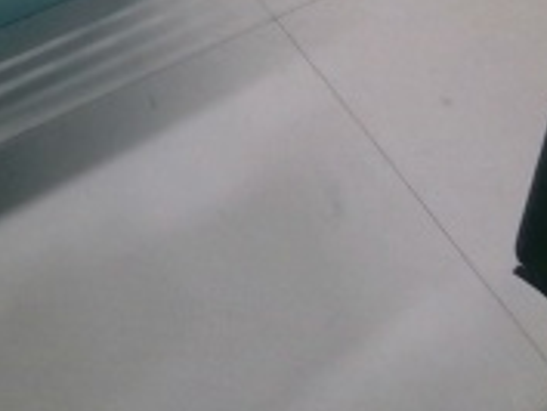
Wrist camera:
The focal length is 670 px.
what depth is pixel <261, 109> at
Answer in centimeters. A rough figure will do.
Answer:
16cm.
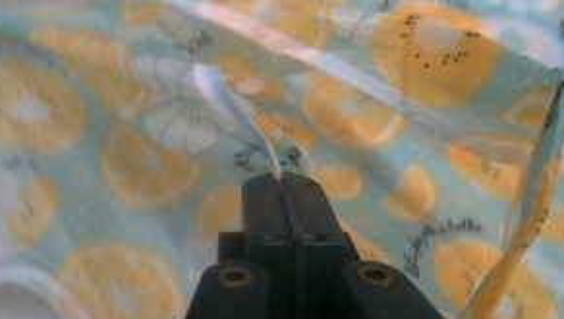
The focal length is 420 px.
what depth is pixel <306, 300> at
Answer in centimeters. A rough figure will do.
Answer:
8cm.
